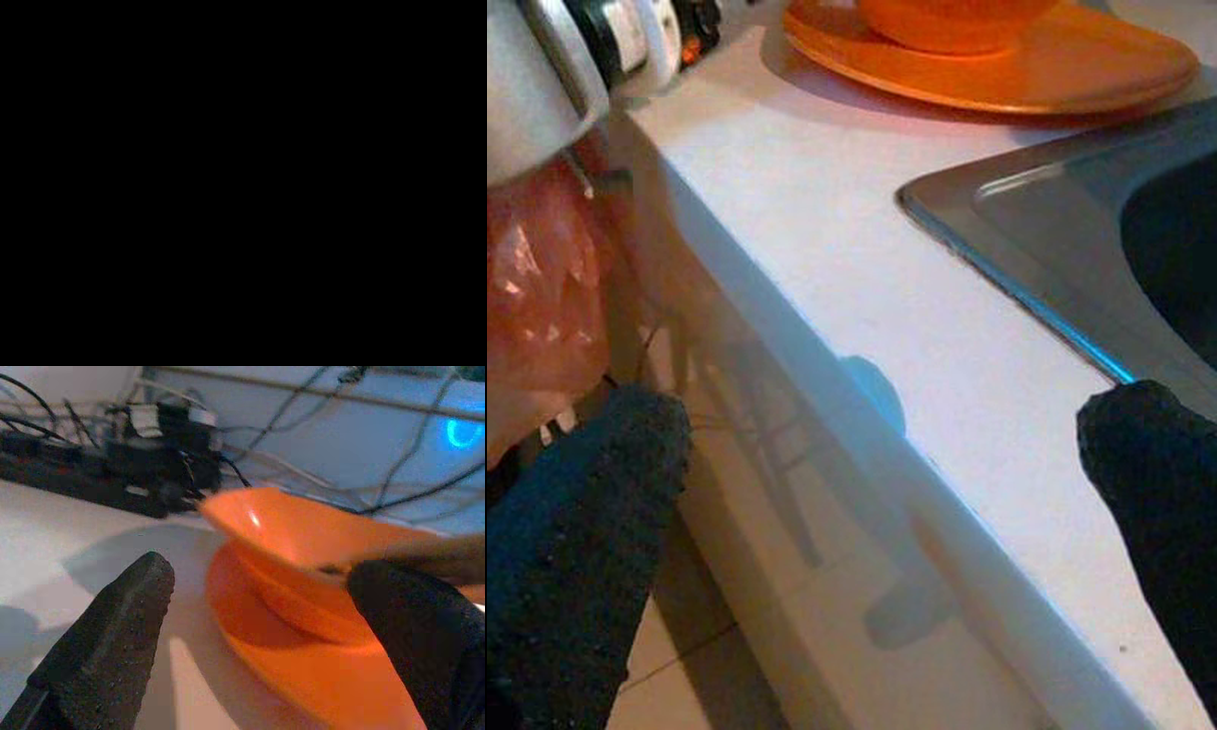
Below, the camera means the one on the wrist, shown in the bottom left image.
<question>What's the depth to the point at 25,630 (cm)?</question>
<answer>15.5 cm</answer>
<question>Checking: how far is the point at 44,535 from my camera right now (cm)?</question>
<answer>25.4 cm</answer>
<question>How far into the scene is the point at 255,476, counting from the camera (cm)?</question>
<answer>56.5 cm</answer>
<question>Compared with the point at 162,610, is the black power strip at 84,488 farther from the camera? (Y/N)</question>
<answer>Y</answer>
<question>Which sits closer to the camera, the point at 58,571 or the point at 268,416, in this frame?</question>
<answer>The point at 58,571</answer>
<question>How far does the camera sit from the point at 433,676 (cm)?</question>
<answer>6.6 cm</answer>
